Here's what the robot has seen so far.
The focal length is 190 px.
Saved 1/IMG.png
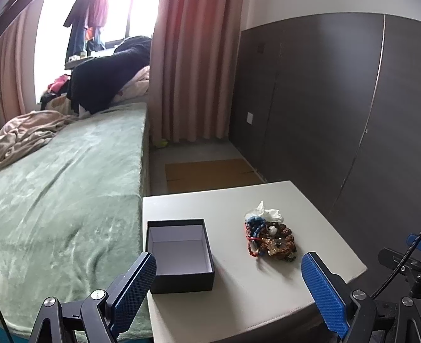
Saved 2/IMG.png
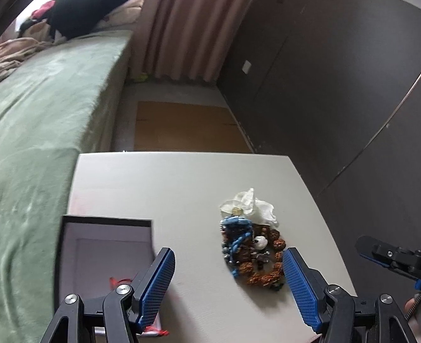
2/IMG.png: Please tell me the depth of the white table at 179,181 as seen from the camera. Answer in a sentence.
The z-distance from the camera to the white table at 179,181 is 11.9 inches.
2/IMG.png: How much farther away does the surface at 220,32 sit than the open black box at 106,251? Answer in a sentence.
Along the optical axis, the surface at 220,32 lies beyond the open black box at 106,251 by 42.4 inches.
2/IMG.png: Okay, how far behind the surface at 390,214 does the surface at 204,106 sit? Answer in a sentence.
The distance from the camera to the surface at 204,106 exceeds that to the surface at 390,214 by 38.6 inches.
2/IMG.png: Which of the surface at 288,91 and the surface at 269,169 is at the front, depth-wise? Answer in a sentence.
Depth-wise, of the surface at 288,91 and the surface at 269,169, the nearer is the surface at 269,169.
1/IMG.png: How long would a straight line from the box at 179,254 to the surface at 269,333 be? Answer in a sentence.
The straight-line distance between the box at 179,254 and the surface at 269,333 is 9.6 inches.
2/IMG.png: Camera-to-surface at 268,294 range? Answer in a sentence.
Seen from the camera, the surface at 268,294 lies at a depth of 8.4 inches.
